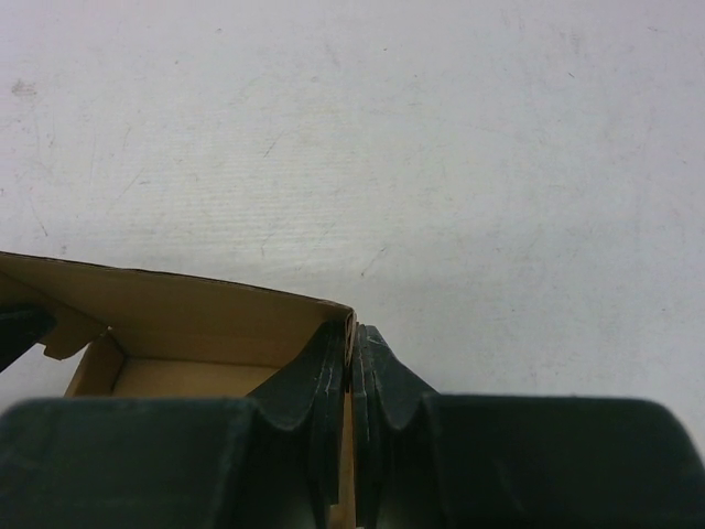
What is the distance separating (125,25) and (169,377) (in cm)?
26.3

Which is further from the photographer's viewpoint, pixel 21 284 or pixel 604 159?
pixel 604 159

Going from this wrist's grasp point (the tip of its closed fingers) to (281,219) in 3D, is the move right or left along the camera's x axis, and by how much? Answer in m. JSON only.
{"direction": "left", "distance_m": 0.037}

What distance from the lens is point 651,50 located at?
0.288m

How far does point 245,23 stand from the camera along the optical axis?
12.24 inches

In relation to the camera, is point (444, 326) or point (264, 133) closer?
point (444, 326)

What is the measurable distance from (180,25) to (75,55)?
0.077 m

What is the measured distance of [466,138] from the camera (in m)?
0.267

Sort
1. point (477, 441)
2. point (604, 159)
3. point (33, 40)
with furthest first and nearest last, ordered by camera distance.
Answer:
point (33, 40), point (604, 159), point (477, 441)

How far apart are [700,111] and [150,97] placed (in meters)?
0.354

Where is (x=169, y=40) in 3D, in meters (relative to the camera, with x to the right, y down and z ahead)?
(-0.130, -0.160, 0.308)

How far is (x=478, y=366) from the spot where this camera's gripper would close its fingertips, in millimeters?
101

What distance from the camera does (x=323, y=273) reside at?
0.782 ft

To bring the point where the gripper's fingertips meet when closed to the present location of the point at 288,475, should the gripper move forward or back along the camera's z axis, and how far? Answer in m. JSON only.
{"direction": "back", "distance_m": 0.101}

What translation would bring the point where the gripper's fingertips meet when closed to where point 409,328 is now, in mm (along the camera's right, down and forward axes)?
(33, 15, 76)

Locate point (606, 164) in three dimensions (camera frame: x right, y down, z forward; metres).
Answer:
(0.153, -0.059, 0.257)

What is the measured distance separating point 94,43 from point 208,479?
1.226 feet

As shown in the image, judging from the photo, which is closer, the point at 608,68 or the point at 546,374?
the point at 546,374

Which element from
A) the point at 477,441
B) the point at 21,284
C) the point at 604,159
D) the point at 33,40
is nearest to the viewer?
the point at 477,441

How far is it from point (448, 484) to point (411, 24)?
1.090 feet

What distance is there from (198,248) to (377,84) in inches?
6.15

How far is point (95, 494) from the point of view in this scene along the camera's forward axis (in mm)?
28

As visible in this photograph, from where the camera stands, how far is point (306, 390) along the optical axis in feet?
0.281

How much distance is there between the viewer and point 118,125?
282 millimetres

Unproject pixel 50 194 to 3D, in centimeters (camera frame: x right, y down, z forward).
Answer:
(-18.5, -4.2, 26.5)

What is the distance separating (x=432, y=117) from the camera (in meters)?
0.274

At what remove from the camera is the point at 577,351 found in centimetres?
21.8
